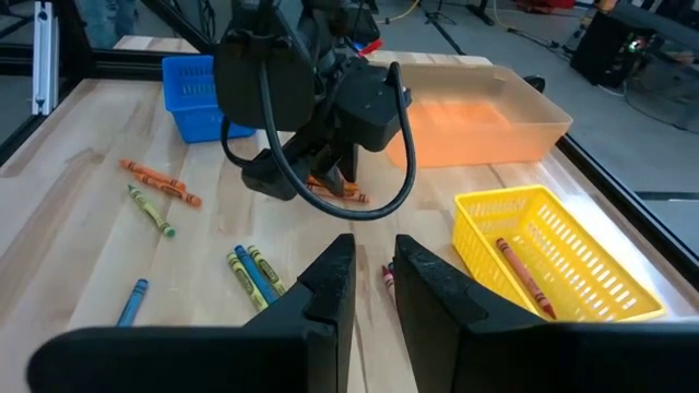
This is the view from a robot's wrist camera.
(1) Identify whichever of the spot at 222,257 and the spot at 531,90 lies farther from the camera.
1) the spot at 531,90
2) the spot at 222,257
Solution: 1
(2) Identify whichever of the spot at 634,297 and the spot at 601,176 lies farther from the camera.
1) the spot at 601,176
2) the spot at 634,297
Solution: 1
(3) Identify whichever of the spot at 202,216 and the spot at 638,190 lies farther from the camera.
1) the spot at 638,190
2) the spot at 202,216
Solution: 1
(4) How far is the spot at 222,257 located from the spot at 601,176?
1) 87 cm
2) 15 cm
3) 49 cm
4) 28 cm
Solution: 3
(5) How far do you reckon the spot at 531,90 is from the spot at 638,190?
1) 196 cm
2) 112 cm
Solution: 1
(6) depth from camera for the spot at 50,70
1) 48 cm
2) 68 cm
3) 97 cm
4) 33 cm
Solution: 1
